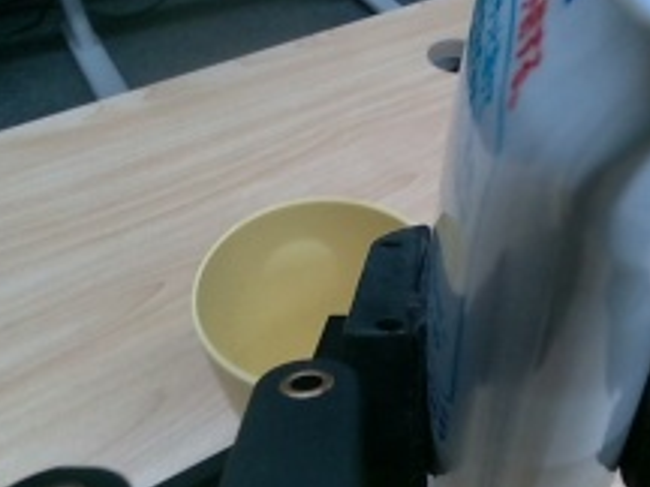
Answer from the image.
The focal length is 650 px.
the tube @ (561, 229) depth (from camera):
57 millimetres
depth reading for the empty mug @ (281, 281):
273 millimetres
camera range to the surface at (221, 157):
432 millimetres
